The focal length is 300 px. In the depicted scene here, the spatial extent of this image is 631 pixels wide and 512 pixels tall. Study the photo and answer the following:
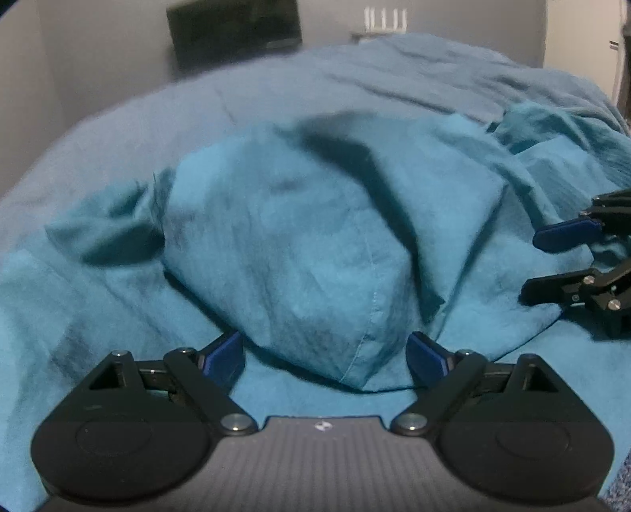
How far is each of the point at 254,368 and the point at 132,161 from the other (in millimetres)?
407

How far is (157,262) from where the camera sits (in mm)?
210

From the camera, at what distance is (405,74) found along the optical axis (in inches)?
23.55

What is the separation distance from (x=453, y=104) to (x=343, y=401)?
51.1 cm

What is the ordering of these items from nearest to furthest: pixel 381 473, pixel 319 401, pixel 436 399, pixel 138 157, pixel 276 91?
pixel 381 473 → pixel 436 399 → pixel 319 401 → pixel 138 157 → pixel 276 91

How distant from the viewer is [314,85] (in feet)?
1.795

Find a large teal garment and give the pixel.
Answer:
(300,245)

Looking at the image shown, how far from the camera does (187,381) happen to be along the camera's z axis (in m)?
0.077

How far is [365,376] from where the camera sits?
14.2 cm

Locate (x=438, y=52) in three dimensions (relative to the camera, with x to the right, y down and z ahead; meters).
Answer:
(0.379, -0.637, 0.705)

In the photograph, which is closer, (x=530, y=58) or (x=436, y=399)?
(x=436, y=399)

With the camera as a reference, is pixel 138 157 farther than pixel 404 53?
No

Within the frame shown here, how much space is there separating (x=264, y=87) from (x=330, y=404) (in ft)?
2.083

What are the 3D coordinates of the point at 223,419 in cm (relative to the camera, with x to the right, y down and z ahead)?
(-2.2, 3.9, 6.1)

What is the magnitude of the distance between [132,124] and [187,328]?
25.21 inches

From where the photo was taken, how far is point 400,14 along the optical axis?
1497 millimetres

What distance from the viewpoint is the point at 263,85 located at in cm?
59.4

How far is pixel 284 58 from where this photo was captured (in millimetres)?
832
